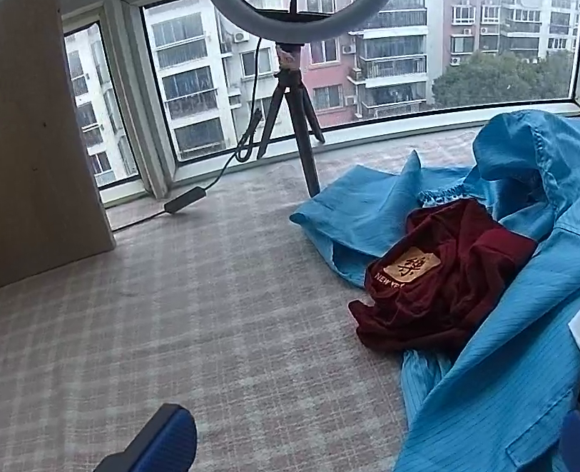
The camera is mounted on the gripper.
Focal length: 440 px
Is distance camera to the maroon garment at (x=440, y=283) smaller than 7.6 inches? Return a boolean.
Answer:
False
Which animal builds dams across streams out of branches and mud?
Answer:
The beaver
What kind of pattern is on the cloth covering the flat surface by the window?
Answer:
It has a pale checked, plaid-like pattern.
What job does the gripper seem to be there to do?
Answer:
It looks set to pick up or tidy the clothes lying in a heap.
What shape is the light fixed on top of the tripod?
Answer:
Ring
Is the blue garment at (x=504, y=375) nearer to the camera than the spot at pixel (x=466, y=136), or the other way round?
Answer:
The blue garment at (x=504, y=375).
